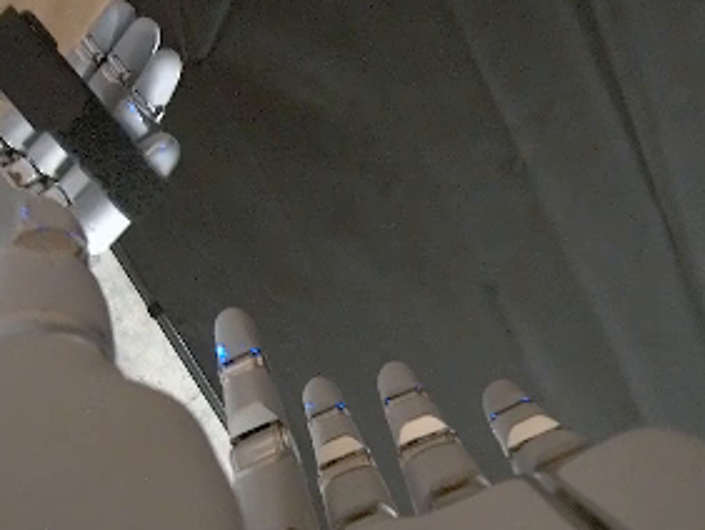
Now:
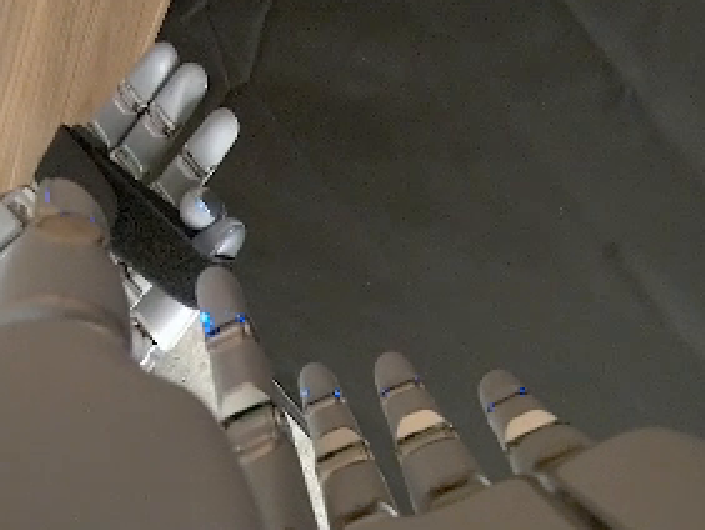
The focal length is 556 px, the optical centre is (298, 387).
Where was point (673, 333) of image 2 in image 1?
[528, 370]
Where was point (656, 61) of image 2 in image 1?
[543, 143]
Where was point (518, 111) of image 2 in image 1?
[435, 154]
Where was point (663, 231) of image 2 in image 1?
[532, 283]
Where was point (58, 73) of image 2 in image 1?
[16, 2]
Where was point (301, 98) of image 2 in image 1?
[251, 89]
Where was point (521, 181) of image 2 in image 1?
[429, 214]
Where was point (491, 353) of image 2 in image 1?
[385, 359]
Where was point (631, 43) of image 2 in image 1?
[527, 123]
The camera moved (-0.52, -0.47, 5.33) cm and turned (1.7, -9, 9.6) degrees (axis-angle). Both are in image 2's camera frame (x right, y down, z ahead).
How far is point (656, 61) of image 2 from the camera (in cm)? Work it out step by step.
Match in image 1: (543, 143)
Lens distortion: small, but non-square pixels can throw off triangulation
Depth by eye ≈ 40.8 cm
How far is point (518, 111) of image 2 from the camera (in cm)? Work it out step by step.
Match in image 1: (435, 154)
Lens distortion: small, but non-square pixels can throw off triangulation
Depth by eye ≈ 48.5 cm
